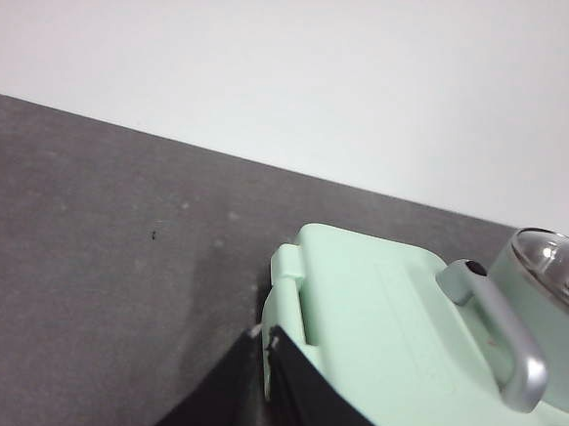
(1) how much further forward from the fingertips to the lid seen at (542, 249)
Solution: About 30.9 cm.
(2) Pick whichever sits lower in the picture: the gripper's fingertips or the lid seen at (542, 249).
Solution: The gripper's fingertips are lower in the picture.
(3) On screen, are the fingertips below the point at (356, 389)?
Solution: No.
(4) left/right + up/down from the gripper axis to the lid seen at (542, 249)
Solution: It's 27.8 cm to the right and 9.9 cm down in the gripper's frame.
